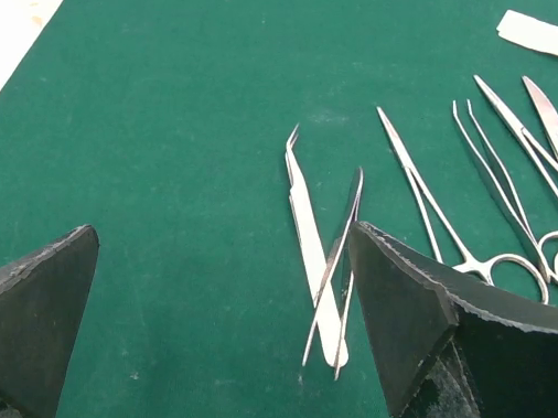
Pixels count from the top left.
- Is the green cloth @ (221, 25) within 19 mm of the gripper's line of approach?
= no
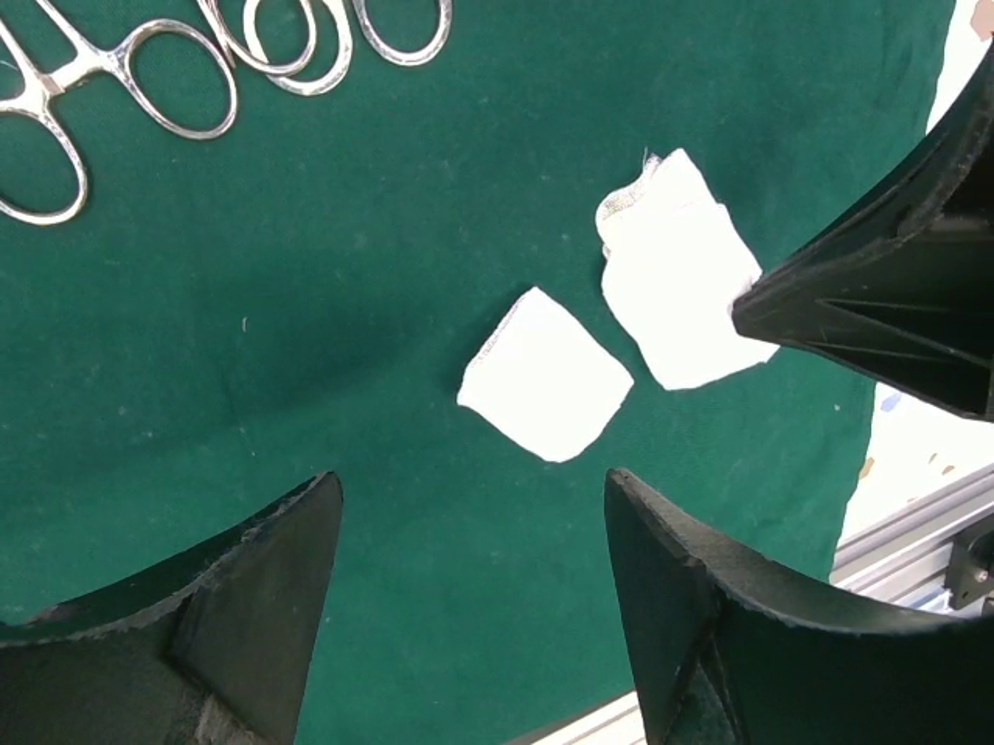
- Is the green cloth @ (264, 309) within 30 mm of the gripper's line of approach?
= no
